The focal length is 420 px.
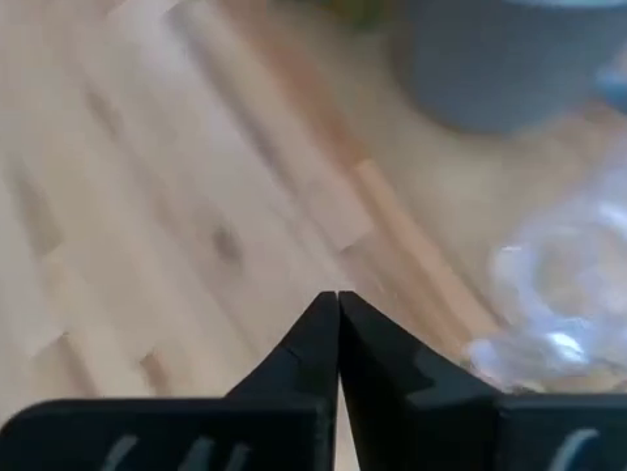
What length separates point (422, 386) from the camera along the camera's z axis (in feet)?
0.200

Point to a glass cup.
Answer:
[587, 288]

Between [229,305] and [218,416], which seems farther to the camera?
[229,305]

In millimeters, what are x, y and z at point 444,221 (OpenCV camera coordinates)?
(100, -11, 327)

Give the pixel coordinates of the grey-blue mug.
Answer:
[502, 59]

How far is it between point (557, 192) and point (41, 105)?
0.457 meters

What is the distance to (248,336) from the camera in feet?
1.092

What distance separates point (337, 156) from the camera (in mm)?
345

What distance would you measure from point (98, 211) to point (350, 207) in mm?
220

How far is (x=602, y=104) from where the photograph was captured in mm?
324

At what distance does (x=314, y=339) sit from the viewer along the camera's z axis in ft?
0.250

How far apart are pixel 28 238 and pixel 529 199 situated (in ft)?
1.389

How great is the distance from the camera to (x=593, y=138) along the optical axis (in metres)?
0.321

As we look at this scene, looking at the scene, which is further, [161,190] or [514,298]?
[161,190]

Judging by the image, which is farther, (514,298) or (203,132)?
(203,132)

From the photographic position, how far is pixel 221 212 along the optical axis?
0.350m

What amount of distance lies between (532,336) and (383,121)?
7.77 inches

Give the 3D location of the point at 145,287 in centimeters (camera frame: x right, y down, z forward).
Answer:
(-14.1, 4.3, 34.9)

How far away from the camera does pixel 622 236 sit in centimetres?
31.0
